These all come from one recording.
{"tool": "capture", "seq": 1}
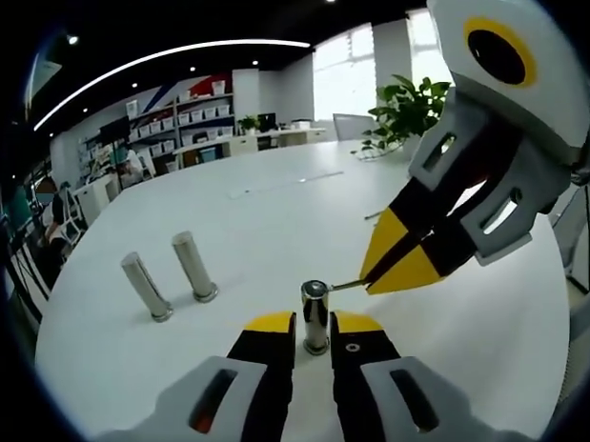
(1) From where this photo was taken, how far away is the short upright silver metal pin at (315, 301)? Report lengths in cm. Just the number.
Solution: 9.3
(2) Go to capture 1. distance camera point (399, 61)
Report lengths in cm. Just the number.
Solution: 179.5
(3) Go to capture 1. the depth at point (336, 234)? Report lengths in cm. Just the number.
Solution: 25.1
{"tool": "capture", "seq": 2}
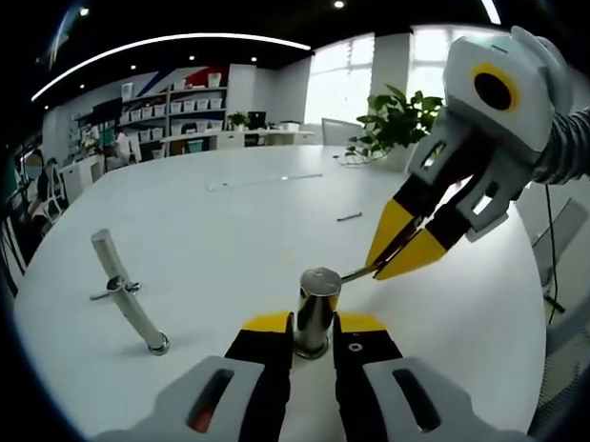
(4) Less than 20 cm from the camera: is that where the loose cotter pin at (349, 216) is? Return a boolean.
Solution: false
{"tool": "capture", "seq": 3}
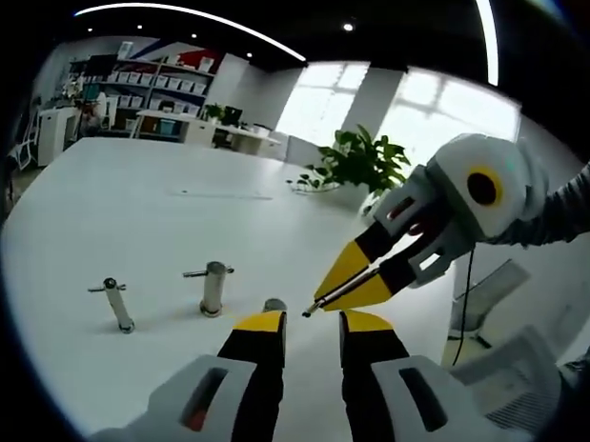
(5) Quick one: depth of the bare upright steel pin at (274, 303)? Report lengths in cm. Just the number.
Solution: 16.3
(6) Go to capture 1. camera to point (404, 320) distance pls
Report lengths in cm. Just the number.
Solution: 13.0
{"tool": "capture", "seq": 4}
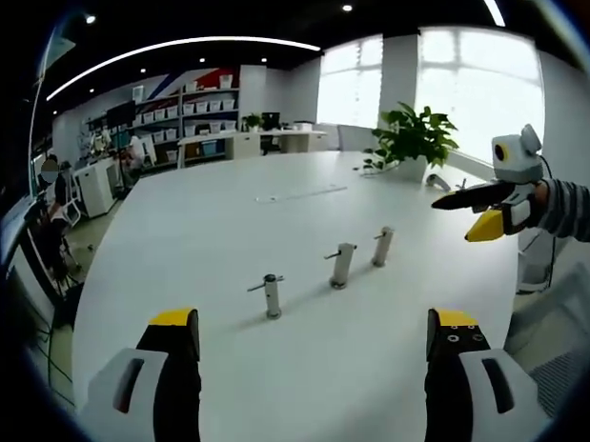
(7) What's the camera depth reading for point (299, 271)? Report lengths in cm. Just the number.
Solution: 29.6
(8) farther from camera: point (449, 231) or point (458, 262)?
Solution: point (449, 231)
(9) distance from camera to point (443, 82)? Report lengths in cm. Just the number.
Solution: 156.4
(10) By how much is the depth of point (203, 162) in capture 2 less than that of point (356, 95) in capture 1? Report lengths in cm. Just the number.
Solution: 221.3
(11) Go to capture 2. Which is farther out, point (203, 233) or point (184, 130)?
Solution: point (184, 130)
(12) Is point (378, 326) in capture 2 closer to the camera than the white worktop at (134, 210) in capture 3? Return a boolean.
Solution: true
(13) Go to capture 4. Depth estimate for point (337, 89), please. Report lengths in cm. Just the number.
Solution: 335.7
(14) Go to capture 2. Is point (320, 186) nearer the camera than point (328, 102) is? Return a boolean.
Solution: true
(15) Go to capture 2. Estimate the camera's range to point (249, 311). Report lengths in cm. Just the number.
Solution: 14.3
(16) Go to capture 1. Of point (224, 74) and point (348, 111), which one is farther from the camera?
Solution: point (224, 74)
